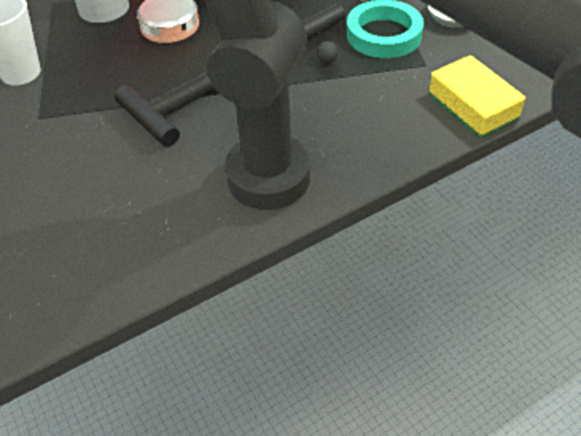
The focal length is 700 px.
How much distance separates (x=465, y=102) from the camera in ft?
2.744

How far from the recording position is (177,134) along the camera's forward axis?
0.850 m

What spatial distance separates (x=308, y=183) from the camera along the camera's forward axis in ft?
2.607

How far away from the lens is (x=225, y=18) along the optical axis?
61.8 centimetres

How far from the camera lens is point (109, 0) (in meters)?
1.005

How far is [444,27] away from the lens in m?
0.991

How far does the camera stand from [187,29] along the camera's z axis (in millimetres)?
979

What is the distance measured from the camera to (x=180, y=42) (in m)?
0.989
